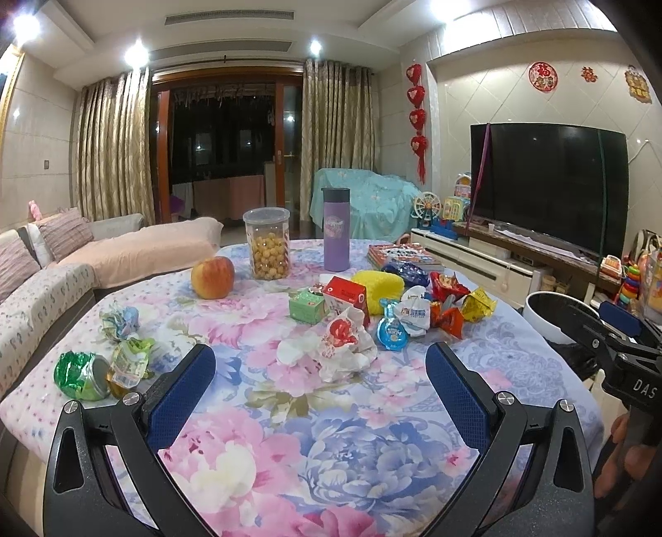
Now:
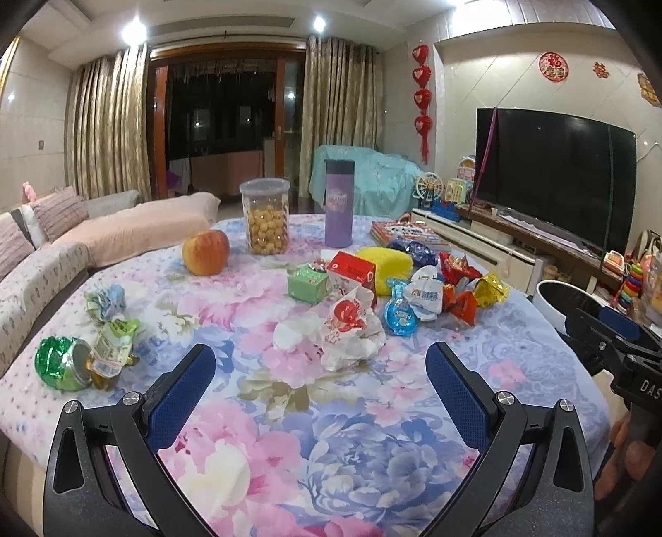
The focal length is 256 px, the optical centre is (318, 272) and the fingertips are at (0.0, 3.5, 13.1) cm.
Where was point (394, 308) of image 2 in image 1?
[386, 326]
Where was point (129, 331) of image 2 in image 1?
[144, 349]
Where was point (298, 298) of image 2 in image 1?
[299, 319]
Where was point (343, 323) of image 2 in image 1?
[337, 340]
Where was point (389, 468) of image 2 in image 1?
[378, 464]
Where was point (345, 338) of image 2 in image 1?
[339, 353]
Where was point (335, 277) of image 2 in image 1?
[331, 299]
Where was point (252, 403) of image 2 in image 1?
[258, 410]
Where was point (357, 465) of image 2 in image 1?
[350, 461]
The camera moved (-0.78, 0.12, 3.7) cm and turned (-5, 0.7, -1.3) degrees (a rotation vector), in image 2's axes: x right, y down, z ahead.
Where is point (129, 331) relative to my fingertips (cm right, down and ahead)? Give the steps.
Same point in image 1: (144, 349)
Lens distortion: too large to triangulate
Depth by eye ≈ 24.3 cm
Right of the camera ≈ -23.0 cm
Down from the camera ≈ 7.2 cm
From the fingertips = (right, down, depth) - fingertips = (-23.0, 7.2, 24.3) - (0.0, 3.5, 13.1) = (-23.0, 3.7, 11.2) cm
Between the fingers? no
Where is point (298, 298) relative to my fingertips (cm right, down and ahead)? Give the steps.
Same point in image 1: (299, 319)
Lens distortion: small
Without the rotation = (299, 319) rotated by (5, -0.7, 1.3) degrees = (295, 296)
Parallax in x = 295 - 298 = -3 px, too small to triangulate
Depth by eye ≈ 36.4 cm
Right of the camera = (x - centre x) · depth / focal length = (298 - 318) · 36.4 / 256 = -2.8 cm
Down from the camera = (y - centre y) · depth / focal length = (298 - 272) · 36.4 / 256 = 3.7 cm
From the fingertips = (right, down, depth) - fingertips = (-2.8, 3.7, 36.4) - (0.0, 3.5, 13.1) = (-2.8, 0.2, 23.3) cm
Between the fingers? no
